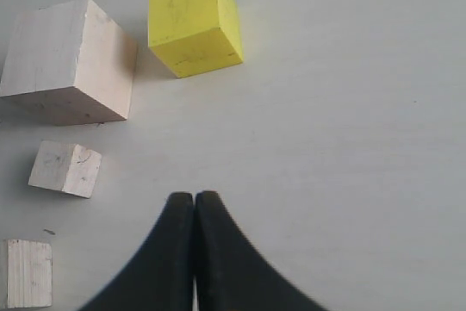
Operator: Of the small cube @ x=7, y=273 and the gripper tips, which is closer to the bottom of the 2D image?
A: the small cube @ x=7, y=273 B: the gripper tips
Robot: A
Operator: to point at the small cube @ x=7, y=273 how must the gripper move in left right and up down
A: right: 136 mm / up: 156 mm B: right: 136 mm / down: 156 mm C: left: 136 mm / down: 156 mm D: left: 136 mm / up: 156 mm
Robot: C
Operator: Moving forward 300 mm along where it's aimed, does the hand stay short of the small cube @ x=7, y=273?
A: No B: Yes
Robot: A
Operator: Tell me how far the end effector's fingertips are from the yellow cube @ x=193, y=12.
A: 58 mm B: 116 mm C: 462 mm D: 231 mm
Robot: D
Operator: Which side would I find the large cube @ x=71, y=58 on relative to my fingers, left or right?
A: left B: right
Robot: A
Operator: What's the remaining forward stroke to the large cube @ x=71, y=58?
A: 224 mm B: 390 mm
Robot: A
